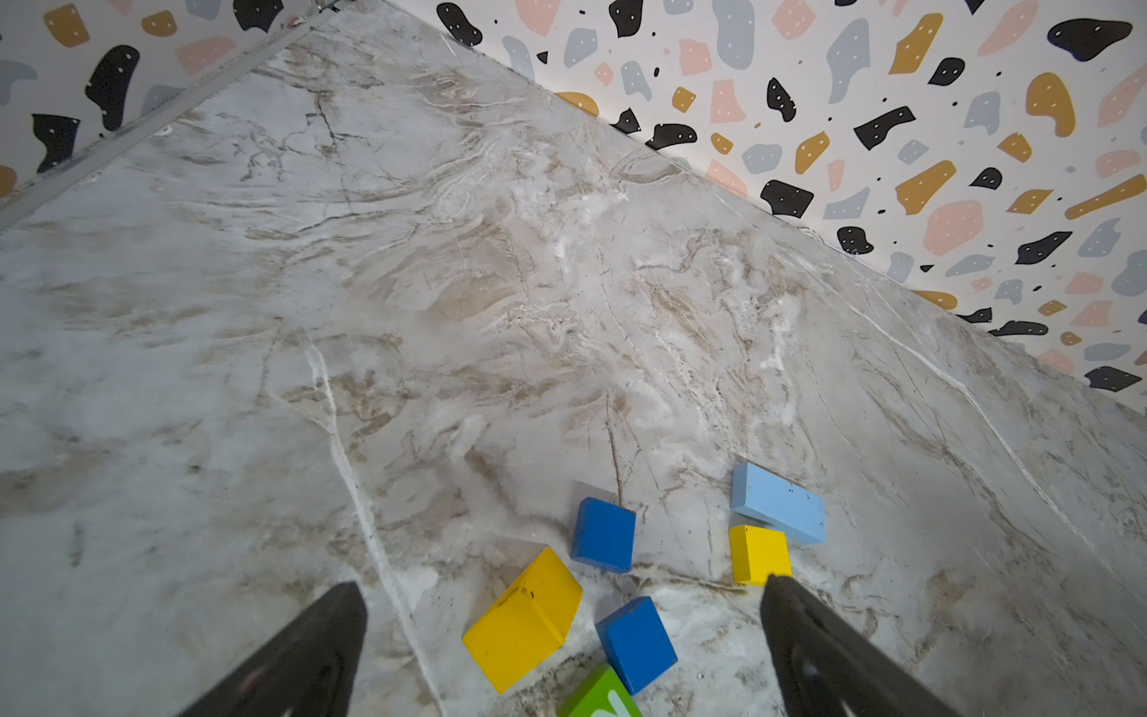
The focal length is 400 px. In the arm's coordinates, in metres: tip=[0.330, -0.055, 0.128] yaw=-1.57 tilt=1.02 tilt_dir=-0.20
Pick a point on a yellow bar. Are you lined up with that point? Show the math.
Yellow bar: pixel (524, 619)
Going straight down, the gripper lands at: (488, 621)
Offset right in the picture ≈ 0.014 m
Offset up in the picture ≈ 0.001 m
Picture right, in the arm's axes = (cos(yaw), sin(yaw)) = (cos(-1.57), sin(-1.57)) = (0.001, -1.000)
Picture up, in the arm's axes = (-sin(yaw), cos(yaw)) = (1.000, 0.001)
Move = offset right × picture right + offset up × picture up = 0.014 × (0.001, -1.000) + 0.001 × (1.000, 0.001) = (0.001, -0.014) m
Goal = tip + move = (0.330, -0.055) + (0.001, -0.014) = (0.331, -0.069) m
Length of the move = √(0.001² + (-0.014)²) = 0.014 m
Lined up (within 0.02 m)? 0.014 < 0.02, so yes
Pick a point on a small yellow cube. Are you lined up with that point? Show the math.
Small yellow cube: pixel (760, 554)
Going straight down, the gripper lands at: (488, 621)
Offset right in the picture ≈ 0.160 m
Offset up in the picture ≈ 0.032 m
Picture right, in the arm's axes = (cos(yaw), sin(yaw)) = (cos(-1.57), sin(-1.57)) = (0.001, -1.000)
Picture up, in the arm's axes = (-sin(yaw), cos(yaw)) = (1.000, 0.001)
Move = offset right × picture right + offset up × picture up = 0.160 × (0.001, -1.000) + 0.032 × (1.000, 0.001) = (0.032, -0.160) m
Goal = tip + move = (0.330, -0.055) + (0.032, -0.160) = (0.362, -0.215) m
Length of the move = √(0.032² + (-0.160)²) = 0.163 m
Lined up (within 0.02 m)? 0.163 ≥ 0.02, so no
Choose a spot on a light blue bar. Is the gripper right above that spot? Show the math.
Light blue bar: pixel (778, 503)
Going straight down, the gripper lands at: (488, 621)
Offset right in the picture ≈ 0.183 m
Offset up in the picture ≈ 0.062 m
Picture right, in the arm's axes = (cos(yaw), sin(yaw)) = (cos(-1.57), sin(-1.57)) = (0.001, -1.000)
Picture up, in the arm's axes = (-sin(yaw), cos(yaw)) = (1.000, 0.001)
Move = offset right × picture right + offset up × picture up = 0.183 × (0.001, -1.000) + 0.062 × (1.000, 0.001) = (0.062, -0.183) m
Goal = tip + move = (0.330, -0.055) + (0.062, -0.183) = (0.392, -0.238) m
Length of the move = √(0.062² + (-0.183)²) = 0.193 m
Lined up (within 0.02 m)? 0.193 ≥ 0.02, so no
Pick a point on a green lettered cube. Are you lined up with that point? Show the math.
Green lettered cube: pixel (598, 694)
Going straight down, the gripper lands at: (488, 621)
Offset right in the picture ≈ 0.053 m
Offset up in the picture ≈ -0.028 m
Picture right, in the arm's axes = (cos(yaw), sin(yaw)) = (cos(-1.57), sin(-1.57)) = (0.001, -1.000)
Picture up, in the arm's axes = (-sin(yaw), cos(yaw)) = (1.000, 0.001)
Move = offset right × picture right + offset up × picture up = 0.053 × (0.001, -1.000) + (-0.028) × (1.000, 0.001) = (-0.028, -0.053) m
Goal = tip + move = (0.330, -0.055) + (-0.028, -0.053) = (0.302, -0.108) m
Length of the move = √((-0.028)² + (-0.053)²) = 0.060 m
Lined up (within 0.02 m)? 0.060 ≥ 0.02, so no
